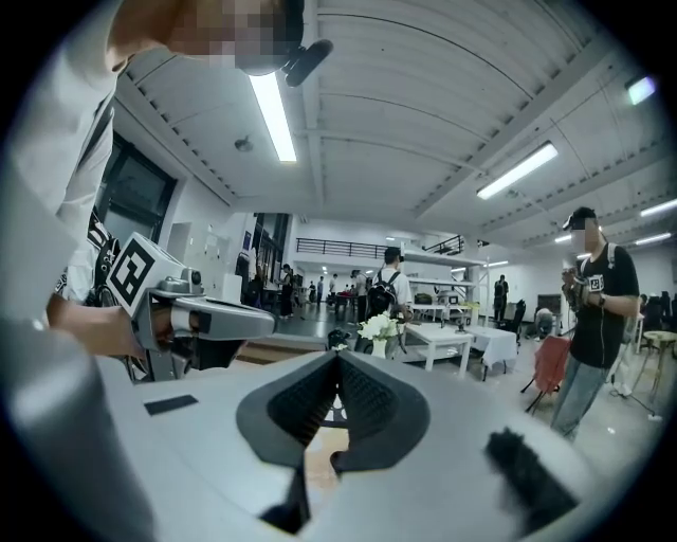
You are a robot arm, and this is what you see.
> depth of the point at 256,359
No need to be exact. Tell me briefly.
About 1.8 meters from the camera.
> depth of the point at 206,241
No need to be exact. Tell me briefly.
About 1.6 meters from the camera.
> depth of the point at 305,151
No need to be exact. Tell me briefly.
About 1.5 meters from the camera.
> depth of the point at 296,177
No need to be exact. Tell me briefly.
About 2.0 meters from the camera.
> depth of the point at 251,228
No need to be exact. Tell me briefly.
About 2.9 meters from the camera.
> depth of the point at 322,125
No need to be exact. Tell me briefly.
About 1.2 meters from the camera.
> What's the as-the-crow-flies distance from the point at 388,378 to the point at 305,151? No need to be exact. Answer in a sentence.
My estimate is 2.1 meters.
